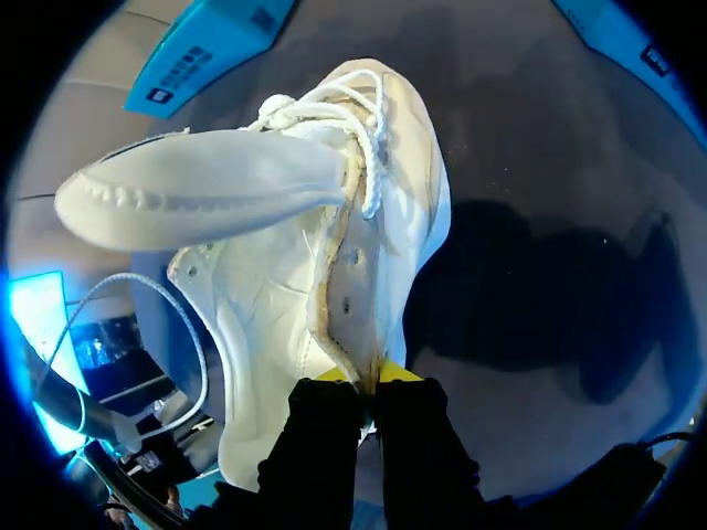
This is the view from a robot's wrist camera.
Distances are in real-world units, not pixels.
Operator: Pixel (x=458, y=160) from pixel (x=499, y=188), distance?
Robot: 3.6 centimeters
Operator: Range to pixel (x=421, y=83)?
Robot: 14.4 centimeters
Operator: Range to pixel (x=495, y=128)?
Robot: 13.3 centimeters
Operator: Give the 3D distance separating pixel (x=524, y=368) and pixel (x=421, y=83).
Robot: 24.9 centimeters
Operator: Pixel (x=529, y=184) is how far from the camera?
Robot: 13.1 centimeters
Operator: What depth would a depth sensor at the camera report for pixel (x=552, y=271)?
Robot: 13.2 centimeters
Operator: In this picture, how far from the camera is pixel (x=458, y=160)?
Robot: 14.6 centimeters
